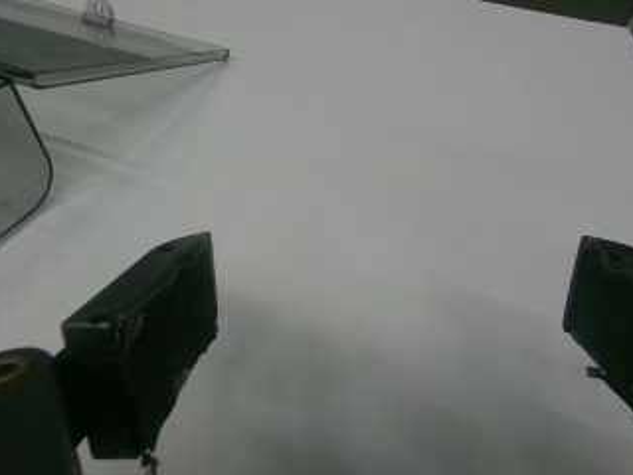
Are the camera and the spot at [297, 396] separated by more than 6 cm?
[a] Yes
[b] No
a
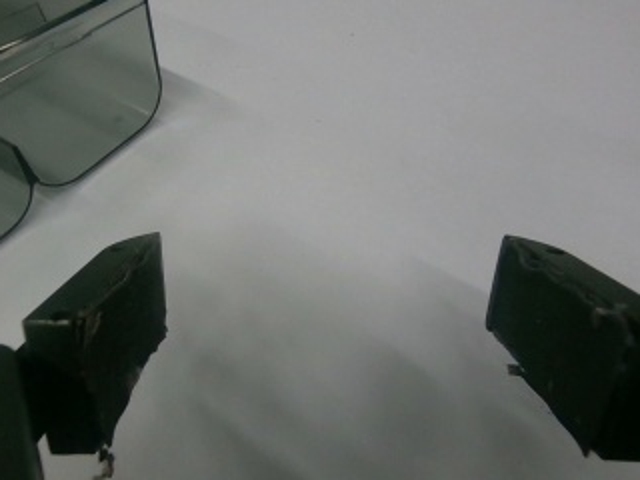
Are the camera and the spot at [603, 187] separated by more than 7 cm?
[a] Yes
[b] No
a
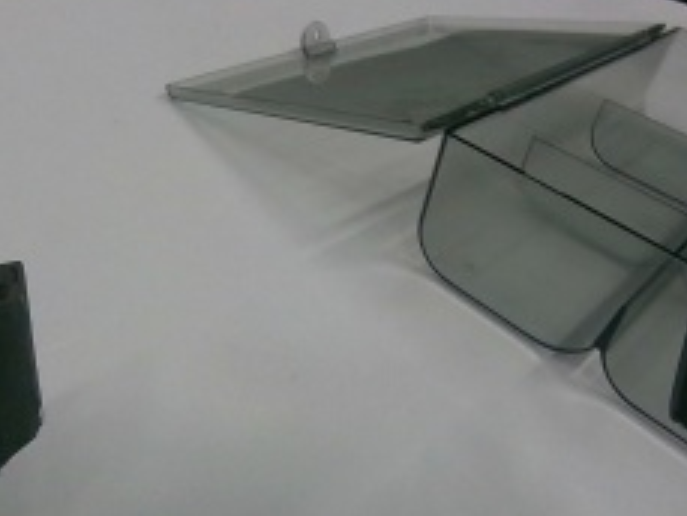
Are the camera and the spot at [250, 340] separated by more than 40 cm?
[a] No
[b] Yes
a
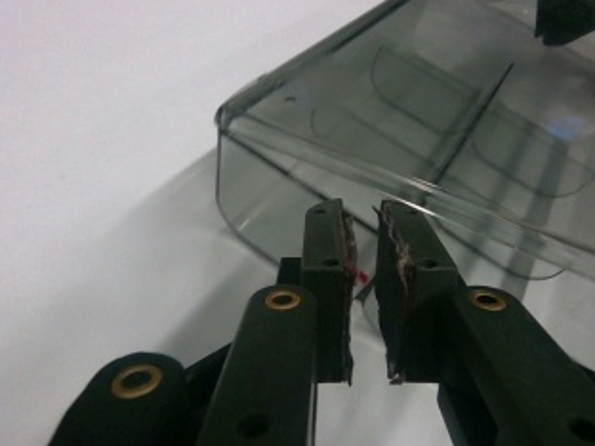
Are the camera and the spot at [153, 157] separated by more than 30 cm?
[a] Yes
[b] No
b
